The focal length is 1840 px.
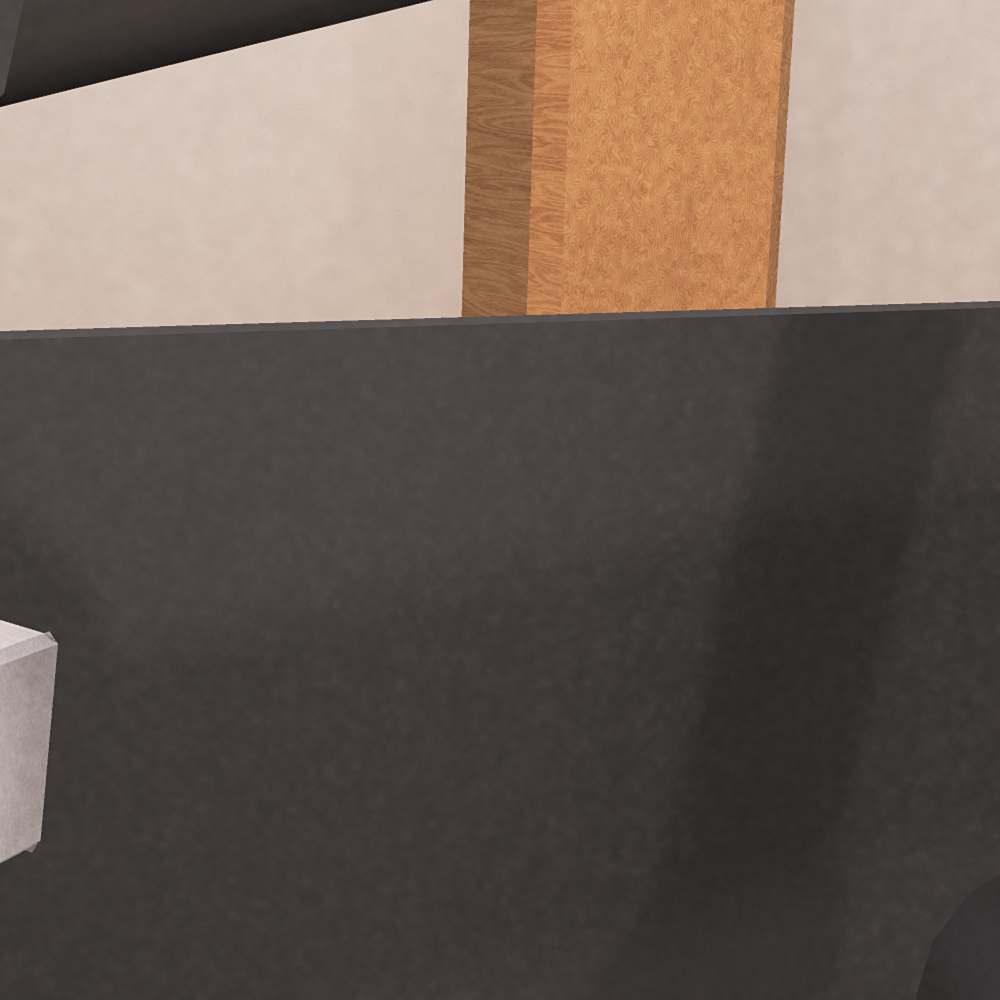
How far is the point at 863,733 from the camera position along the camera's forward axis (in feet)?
2.642

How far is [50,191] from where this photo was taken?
3.327m

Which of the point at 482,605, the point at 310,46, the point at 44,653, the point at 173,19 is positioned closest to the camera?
the point at 173,19

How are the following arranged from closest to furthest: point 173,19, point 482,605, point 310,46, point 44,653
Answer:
point 173,19, point 44,653, point 482,605, point 310,46

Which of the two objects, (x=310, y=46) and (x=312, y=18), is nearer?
(x=312, y=18)

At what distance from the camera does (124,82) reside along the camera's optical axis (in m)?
3.284

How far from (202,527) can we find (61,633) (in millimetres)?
61

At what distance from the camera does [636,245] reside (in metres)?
2.110

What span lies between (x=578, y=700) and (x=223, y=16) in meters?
0.391

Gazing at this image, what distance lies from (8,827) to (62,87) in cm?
17.0

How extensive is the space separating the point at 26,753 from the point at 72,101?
303.4cm

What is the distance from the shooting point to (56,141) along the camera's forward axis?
330.7 cm

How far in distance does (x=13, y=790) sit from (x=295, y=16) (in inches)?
7.47

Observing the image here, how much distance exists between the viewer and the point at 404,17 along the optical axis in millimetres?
3262

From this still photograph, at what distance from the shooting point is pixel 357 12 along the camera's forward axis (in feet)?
1.405

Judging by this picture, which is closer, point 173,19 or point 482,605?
point 173,19

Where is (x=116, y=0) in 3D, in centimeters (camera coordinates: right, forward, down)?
(-8.1, 39.1, -10.6)

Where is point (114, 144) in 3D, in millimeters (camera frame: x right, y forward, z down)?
(-692, 3308, -638)

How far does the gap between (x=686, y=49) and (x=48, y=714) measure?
1.770 metres

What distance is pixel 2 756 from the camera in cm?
42.2

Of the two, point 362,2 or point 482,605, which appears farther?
point 482,605

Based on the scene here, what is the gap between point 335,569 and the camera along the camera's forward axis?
679 millimetres

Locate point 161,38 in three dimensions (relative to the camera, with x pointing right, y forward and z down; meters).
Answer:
(-0.074, 0.404, -0.101)
